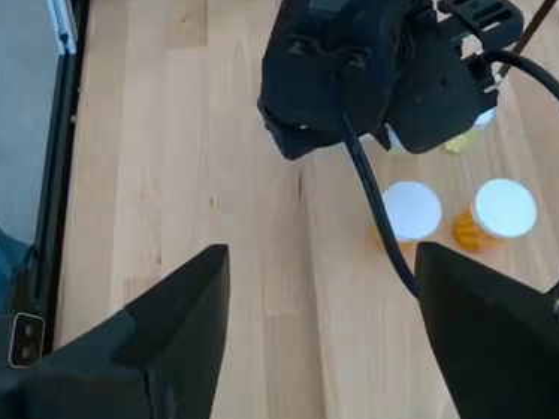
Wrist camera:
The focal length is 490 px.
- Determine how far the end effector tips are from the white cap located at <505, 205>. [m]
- 0.292 m
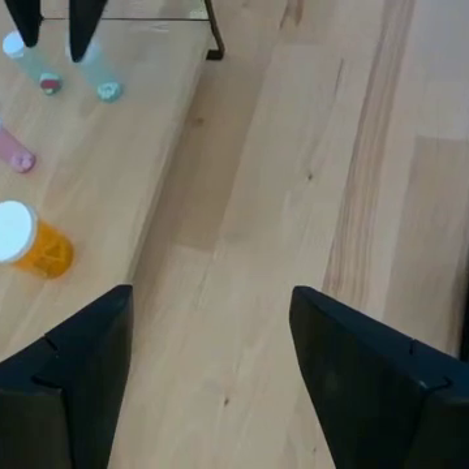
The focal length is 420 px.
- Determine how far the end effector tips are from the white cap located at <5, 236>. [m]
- 0.225 m
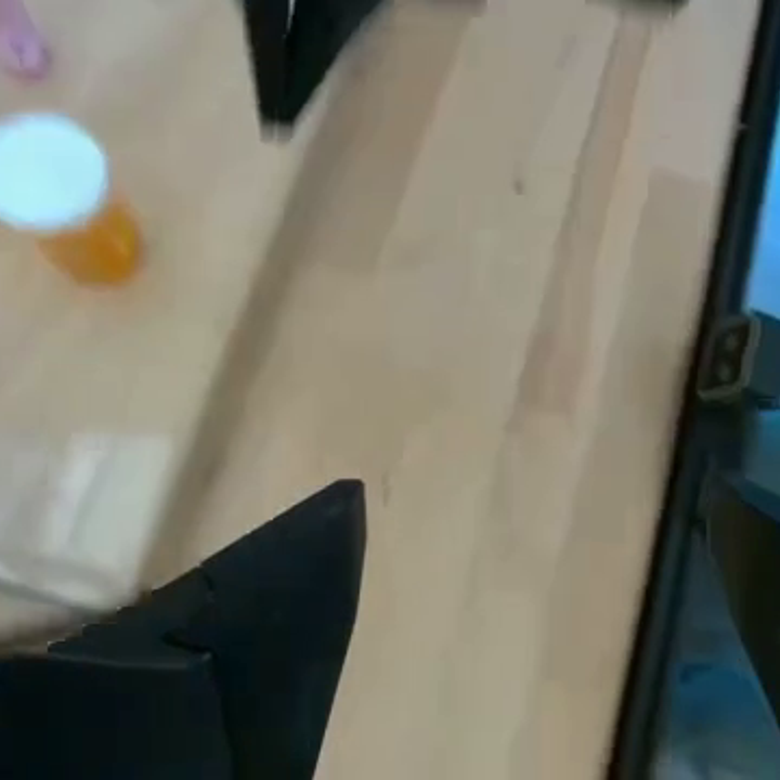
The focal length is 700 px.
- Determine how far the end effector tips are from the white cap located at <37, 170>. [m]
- 0.247 m
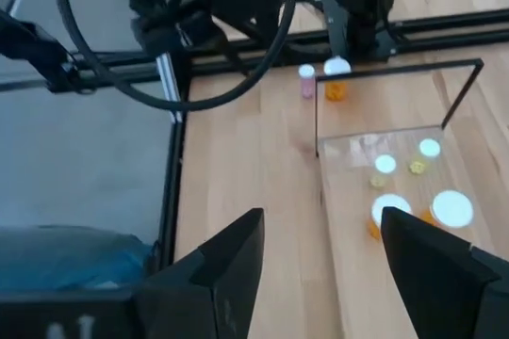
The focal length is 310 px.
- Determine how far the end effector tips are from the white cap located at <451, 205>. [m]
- 0.300 m
